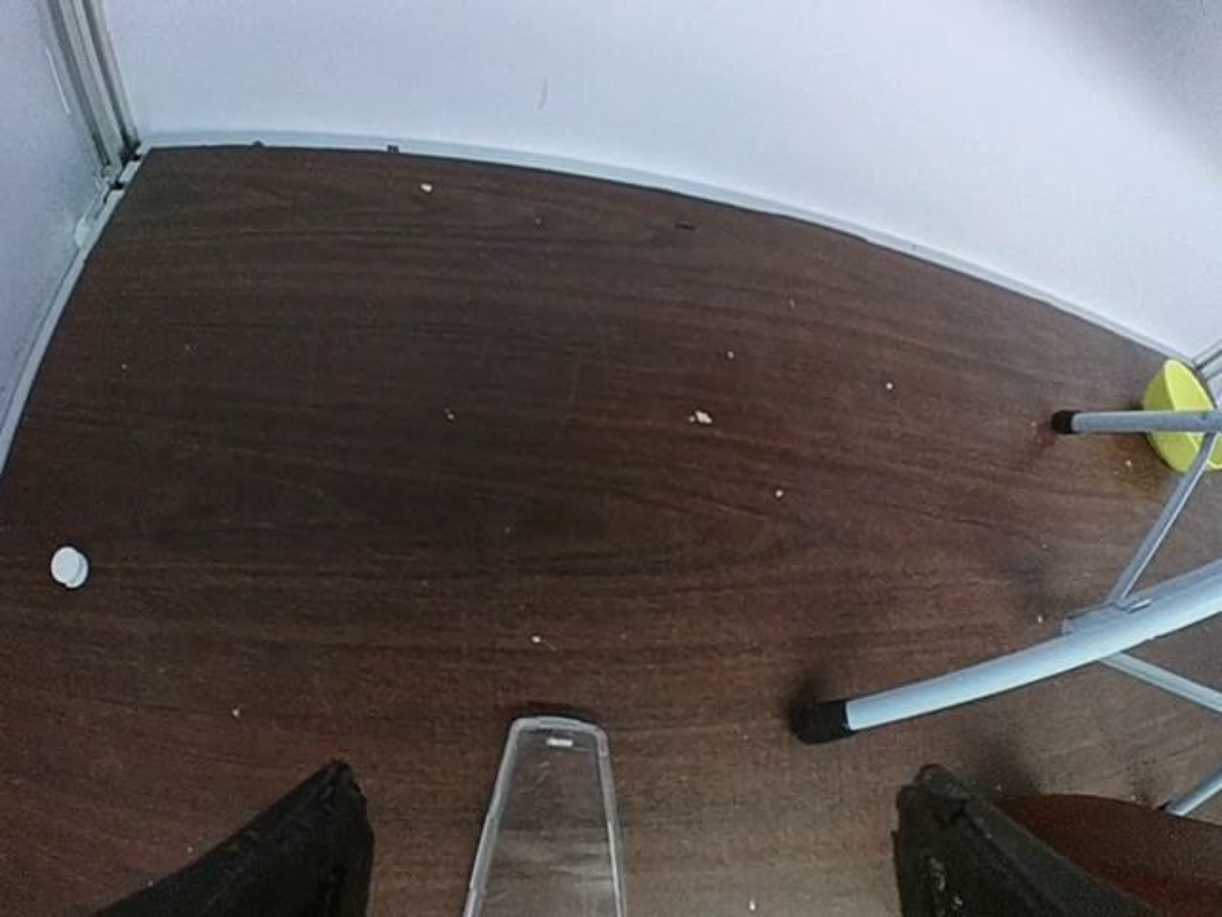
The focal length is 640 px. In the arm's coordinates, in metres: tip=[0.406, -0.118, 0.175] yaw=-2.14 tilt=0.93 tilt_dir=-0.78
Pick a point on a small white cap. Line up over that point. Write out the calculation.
Small white cap: pixel (69, 568)
Spot straight below the gripper: (523, 792)
Error right in the picture ≈ -0.211 m
Error up in the picture ≈ 0.061 m
Picture right, in the arm's axes = (cos(yaw), sin(yaw)) = (cos(-2.14), sin(-2.14)) = (-0.539, -0.842)
Picture up, in the arm's axes = (-sin(yaw), cos(yaw)) = (0.842, -0.539)
Move = error right * picture right + error up * picture up = -0.211 * (-0.539, -0.842) + 0.061 * (0.842, -0.539) = (0.165, 0.145) m
New position = tip + move = (0.406, -0.118) + (0.165, 0.145) = (0.571, 0.027) m
Length of the move = sqrt(0.165^2 + 0.145^2) = 0.220 m
Lined up before the move (within 0.02 m)? 0.220 >= 0.02, so no
